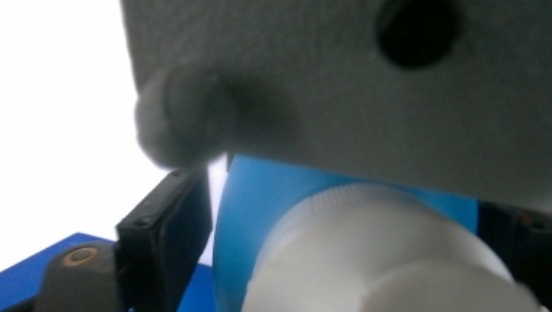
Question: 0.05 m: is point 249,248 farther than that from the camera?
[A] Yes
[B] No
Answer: [A] Yes

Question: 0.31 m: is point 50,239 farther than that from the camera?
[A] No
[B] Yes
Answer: [B] Yes

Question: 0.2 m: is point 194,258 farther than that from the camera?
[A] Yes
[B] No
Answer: [B] No

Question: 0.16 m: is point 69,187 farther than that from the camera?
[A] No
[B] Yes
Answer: [B] Yes

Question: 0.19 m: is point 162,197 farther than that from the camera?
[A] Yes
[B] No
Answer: [B] No

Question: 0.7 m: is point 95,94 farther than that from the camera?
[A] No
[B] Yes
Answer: [A] No

